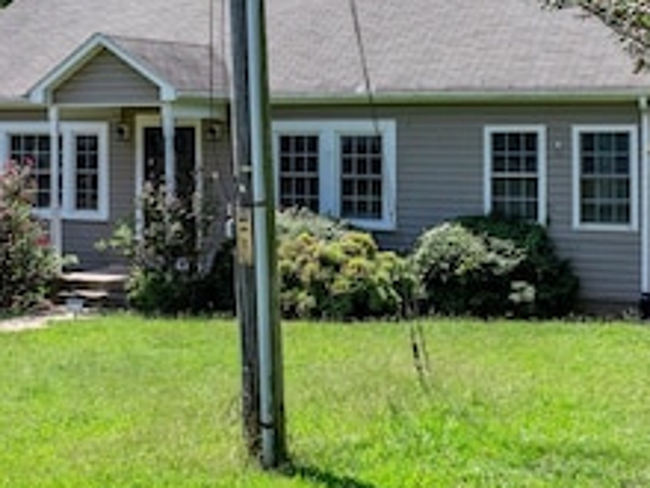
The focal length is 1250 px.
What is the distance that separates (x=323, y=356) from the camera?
436 inches

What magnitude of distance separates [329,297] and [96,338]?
9.68 feet

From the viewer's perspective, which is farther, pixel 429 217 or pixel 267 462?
pixel 429 217

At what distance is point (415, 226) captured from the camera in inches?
633

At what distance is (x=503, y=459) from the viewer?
284 inches

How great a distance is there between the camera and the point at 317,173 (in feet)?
54.3

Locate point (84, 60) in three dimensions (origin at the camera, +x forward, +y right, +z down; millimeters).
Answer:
(15786, -3104, -2359)

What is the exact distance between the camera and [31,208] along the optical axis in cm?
1645

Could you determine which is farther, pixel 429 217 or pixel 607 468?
pixel 429 217

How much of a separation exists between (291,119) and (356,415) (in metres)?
8.70

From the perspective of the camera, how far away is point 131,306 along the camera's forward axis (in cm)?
1544

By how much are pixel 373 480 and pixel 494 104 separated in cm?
947

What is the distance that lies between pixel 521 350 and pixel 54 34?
35.0 feet

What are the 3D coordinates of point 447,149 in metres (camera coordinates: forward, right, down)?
(15.83, 1.49, -1.19)

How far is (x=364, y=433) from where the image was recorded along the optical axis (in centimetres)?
782

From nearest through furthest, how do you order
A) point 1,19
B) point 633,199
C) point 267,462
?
point 267,462 → point 633,199 → point 1,19

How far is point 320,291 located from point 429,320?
128 centimetres

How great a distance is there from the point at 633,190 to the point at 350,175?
3507 millimetres

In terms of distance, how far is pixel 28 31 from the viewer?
19.6 metres

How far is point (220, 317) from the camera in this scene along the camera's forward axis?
14.5 metres

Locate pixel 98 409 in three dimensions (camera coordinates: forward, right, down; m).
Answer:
(8.59, -1.56, 1.14)

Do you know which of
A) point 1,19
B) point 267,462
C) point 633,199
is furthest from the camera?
point 1,19
